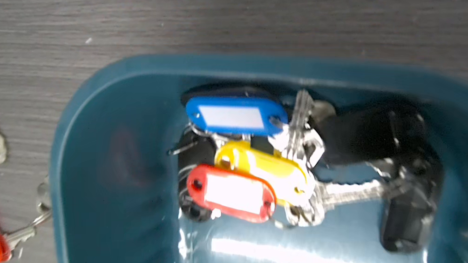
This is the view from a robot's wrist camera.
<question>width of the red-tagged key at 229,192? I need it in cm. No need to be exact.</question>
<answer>To fit around the red-tagged key at 229,192, the fingers should spread 2 cm.</answer>
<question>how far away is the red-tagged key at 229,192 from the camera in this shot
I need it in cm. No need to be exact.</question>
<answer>The distance from the camera to the red-tagged key at 229,192 is 15 cm.</answer>
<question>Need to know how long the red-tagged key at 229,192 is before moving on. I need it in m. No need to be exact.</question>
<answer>From one end to the other, the red-tagged key at 229,192 is roughly 0.04 m.</answer>
